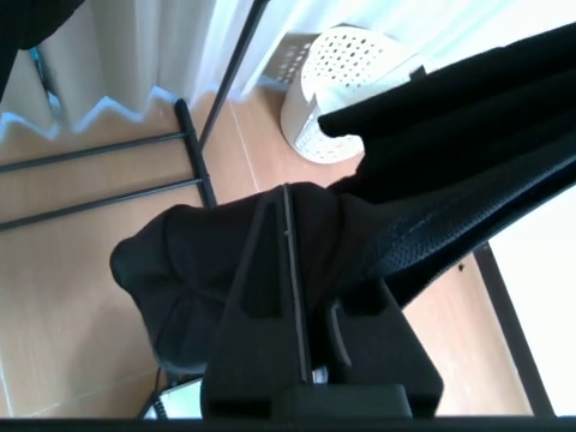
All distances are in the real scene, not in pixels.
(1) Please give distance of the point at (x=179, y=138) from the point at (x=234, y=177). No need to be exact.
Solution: 0.2m.
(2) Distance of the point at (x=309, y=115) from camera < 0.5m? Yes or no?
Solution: No.
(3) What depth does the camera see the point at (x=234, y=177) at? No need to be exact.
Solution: 1.4m.
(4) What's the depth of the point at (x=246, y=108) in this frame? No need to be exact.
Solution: 1.4m.
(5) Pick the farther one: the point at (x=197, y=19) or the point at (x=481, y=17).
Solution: The point at (x=481, y=17).
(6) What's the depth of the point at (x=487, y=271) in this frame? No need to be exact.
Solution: 1.6m.
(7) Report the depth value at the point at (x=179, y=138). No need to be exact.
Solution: 1.3m.
